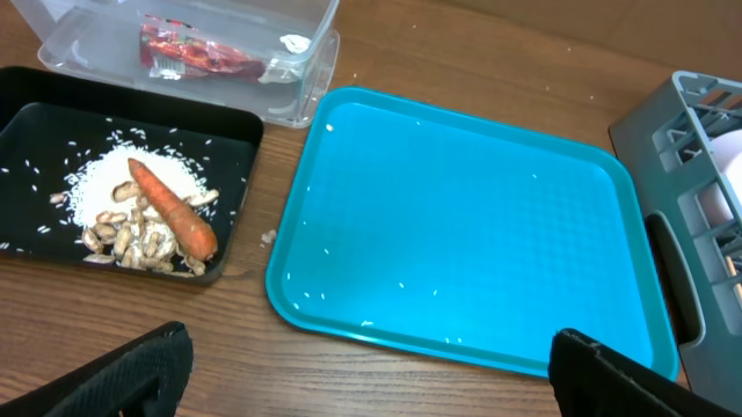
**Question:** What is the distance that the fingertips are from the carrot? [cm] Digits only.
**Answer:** 29.6

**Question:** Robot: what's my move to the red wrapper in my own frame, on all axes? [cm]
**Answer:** left 20.4, then up 4.6, then forward 38.6

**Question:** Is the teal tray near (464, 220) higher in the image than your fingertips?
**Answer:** yes

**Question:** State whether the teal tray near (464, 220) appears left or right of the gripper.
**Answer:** right

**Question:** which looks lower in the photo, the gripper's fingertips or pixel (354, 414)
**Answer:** pixel (354, 414)

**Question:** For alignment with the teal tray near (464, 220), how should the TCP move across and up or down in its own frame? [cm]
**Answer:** right 10.2, then down 12.4

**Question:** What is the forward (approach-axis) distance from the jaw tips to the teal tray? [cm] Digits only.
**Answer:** 30.2

